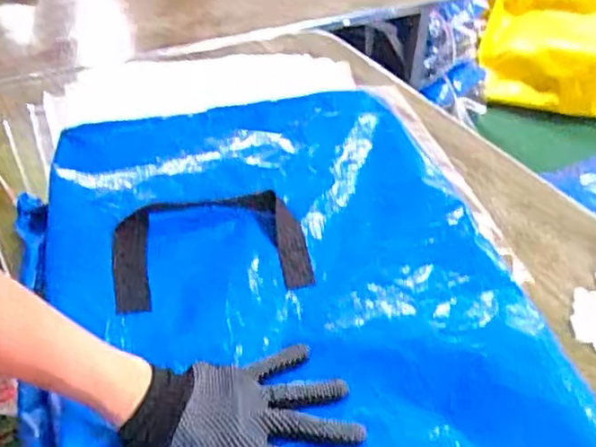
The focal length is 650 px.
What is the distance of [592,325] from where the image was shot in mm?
608

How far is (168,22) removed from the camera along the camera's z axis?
1.087 m

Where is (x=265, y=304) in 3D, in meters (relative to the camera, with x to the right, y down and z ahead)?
(-0.029, 0.073, 0.591)

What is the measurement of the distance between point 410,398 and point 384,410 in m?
0.023

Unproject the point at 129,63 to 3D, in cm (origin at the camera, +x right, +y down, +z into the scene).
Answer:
(-26.0, -24.8, 102.0)

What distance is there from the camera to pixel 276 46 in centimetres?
104.4

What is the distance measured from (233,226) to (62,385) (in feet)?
0.732

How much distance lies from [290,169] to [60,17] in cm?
68.5

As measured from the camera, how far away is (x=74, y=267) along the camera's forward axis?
0.600 m

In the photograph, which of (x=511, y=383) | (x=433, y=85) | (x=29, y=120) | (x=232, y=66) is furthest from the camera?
(x=433, y=85)

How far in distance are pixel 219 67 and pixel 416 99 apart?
303mm

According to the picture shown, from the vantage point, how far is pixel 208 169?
0.665 metres

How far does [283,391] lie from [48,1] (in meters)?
0.957

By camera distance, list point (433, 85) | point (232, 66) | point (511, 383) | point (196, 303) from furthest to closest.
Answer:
point (433, 85) > point (232, 66) > point (196, 303) > point (511, 383)

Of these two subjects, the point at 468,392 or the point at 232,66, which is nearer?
the point at 468,392

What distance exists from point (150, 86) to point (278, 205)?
1.612 feet

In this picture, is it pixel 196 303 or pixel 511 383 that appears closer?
pixel 511 383

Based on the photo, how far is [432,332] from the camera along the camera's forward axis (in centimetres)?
55.2

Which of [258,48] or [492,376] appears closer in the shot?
[492,376]

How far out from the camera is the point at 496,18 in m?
2.010

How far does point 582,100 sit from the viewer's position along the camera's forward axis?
1.815 metres

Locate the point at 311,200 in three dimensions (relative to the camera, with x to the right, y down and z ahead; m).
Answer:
(0.014, -0.023, 0.656)

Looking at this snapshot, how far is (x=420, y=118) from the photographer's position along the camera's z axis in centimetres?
90.4
